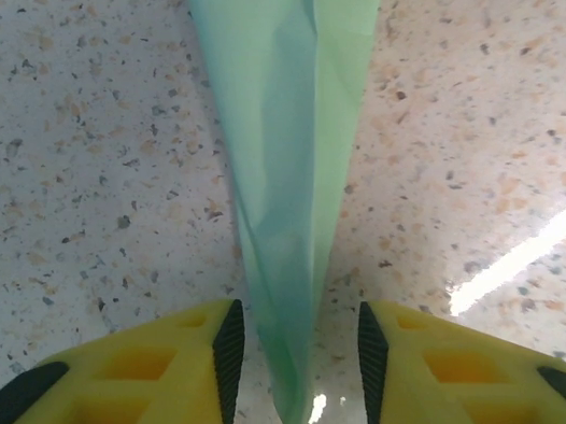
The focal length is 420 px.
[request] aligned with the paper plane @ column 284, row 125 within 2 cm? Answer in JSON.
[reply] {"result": false}
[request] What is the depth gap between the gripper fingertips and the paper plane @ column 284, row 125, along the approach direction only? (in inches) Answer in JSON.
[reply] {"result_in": 1.1}
